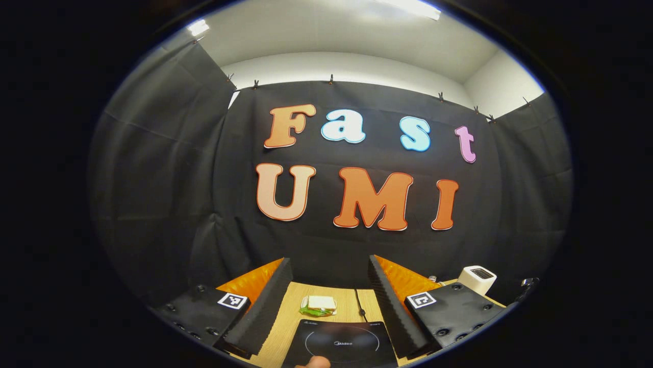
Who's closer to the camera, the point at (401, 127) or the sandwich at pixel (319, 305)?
the sandwich at pixel (319, 305)
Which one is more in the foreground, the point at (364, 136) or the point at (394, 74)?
the point at (364, 136)
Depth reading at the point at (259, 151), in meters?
about 0.869 m
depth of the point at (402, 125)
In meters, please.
about 0.758 m
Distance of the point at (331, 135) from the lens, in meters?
about 0.811 m
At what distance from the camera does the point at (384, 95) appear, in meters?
about 0.823 m
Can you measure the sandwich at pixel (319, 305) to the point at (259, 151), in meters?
about 0.915 m
